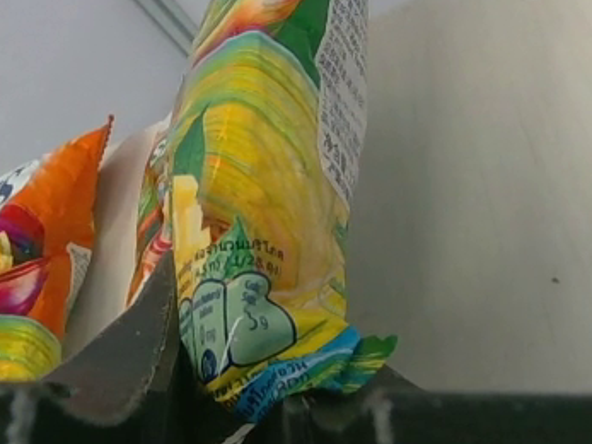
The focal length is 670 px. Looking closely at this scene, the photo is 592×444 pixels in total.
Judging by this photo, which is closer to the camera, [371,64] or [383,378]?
[383,378]

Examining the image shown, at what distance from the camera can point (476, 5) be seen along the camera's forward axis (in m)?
0.213

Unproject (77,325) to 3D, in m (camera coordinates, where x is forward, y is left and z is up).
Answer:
(0.232, 0.077, -0.036)

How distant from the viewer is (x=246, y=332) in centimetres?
8.2

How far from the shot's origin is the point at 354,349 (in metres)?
0.090

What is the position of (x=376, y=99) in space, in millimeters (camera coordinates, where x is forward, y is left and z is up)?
(214, -25, 39)

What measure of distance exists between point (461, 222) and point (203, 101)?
0.312 feet

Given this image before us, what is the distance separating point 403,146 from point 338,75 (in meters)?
0.087

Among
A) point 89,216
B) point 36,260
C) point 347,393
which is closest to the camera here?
point 347,393

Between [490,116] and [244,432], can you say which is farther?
[490,116]

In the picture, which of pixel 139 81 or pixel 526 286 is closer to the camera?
pixel 526 286

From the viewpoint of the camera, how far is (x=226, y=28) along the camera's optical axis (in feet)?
0.355

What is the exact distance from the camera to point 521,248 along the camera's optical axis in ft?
0.535

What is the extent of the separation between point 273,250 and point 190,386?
0.069 feet

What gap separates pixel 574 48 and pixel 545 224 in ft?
0.181

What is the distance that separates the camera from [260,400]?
0.267ft

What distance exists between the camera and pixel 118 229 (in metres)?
0.248

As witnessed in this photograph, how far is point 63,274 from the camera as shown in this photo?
0.701 ft

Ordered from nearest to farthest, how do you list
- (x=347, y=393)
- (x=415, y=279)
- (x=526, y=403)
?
(x=526, y=403), (x=347, y=393), (x=415, y=279)

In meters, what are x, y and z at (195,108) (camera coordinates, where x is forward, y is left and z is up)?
(0.101, 0.016, 0.017)

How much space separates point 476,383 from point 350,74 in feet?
0.249

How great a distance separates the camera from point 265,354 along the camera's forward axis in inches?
3.24

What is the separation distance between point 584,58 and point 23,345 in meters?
0.175
